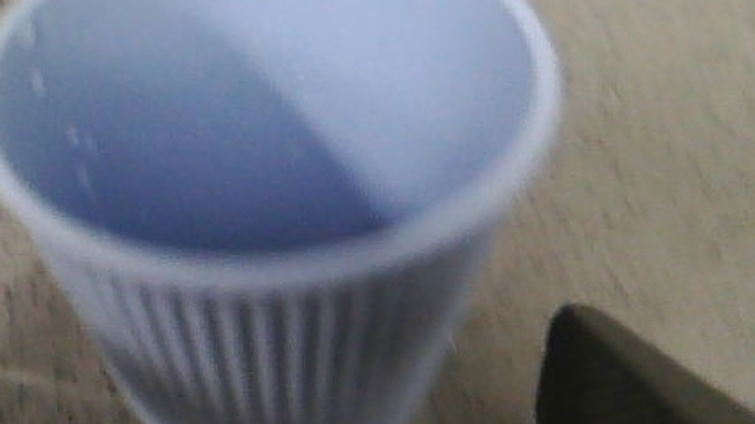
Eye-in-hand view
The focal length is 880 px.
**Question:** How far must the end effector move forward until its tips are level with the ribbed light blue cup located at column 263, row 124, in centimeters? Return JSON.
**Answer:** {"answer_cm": 6.4}

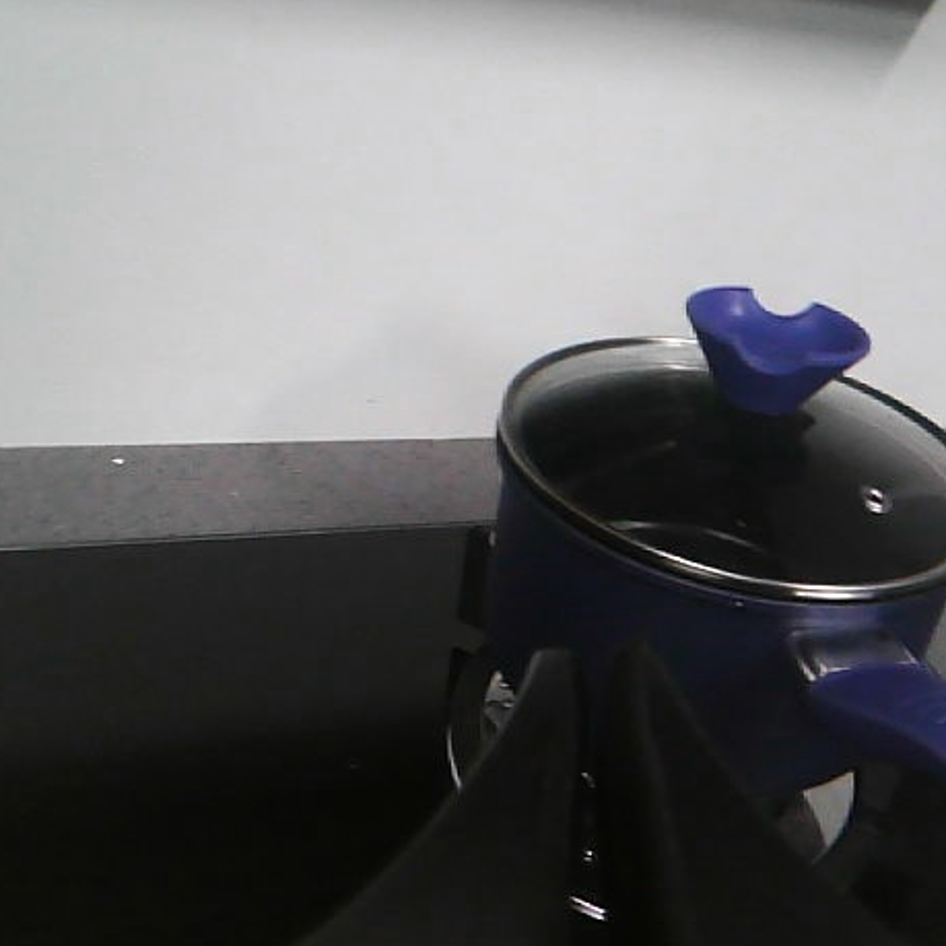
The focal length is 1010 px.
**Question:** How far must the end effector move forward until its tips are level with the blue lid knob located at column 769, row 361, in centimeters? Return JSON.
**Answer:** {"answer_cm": 20.4}

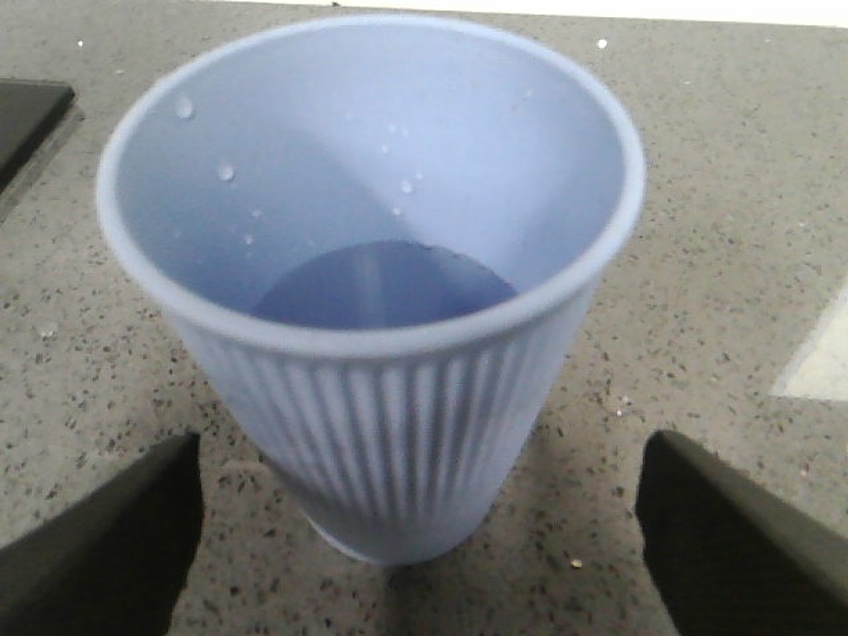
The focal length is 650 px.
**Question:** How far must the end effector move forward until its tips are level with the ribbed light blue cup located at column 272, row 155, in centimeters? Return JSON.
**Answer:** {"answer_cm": 3.6}

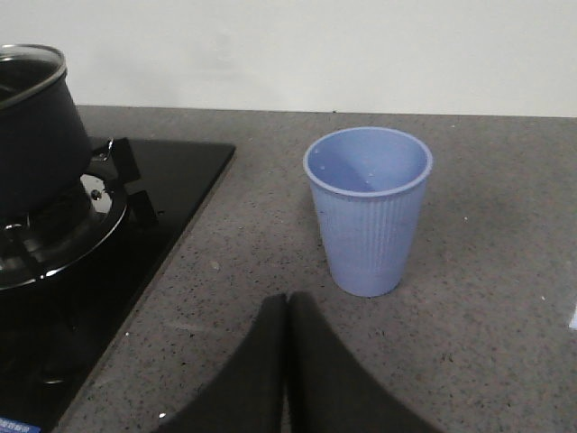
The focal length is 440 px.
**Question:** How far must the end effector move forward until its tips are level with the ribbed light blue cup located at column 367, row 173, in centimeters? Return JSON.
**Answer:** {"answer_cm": 21.9}

